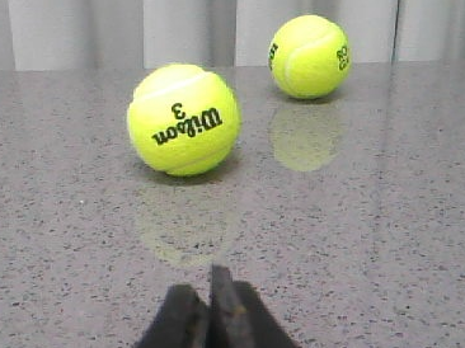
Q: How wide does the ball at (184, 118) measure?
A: My estimate is 7 cm.
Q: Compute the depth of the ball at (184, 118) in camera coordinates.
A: The depth is 37 cm.
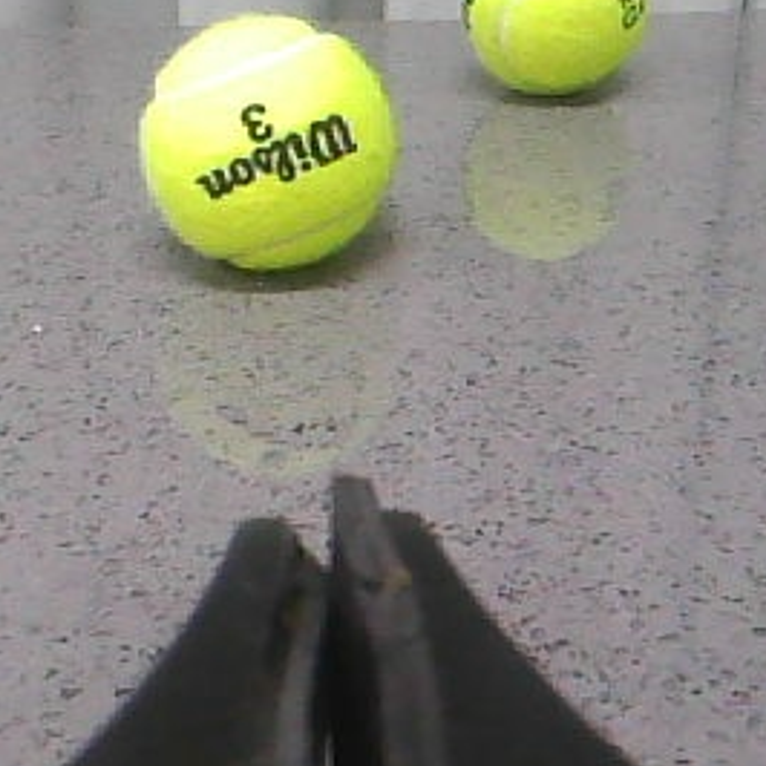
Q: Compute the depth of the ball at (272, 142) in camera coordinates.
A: The depth is 37 cm.
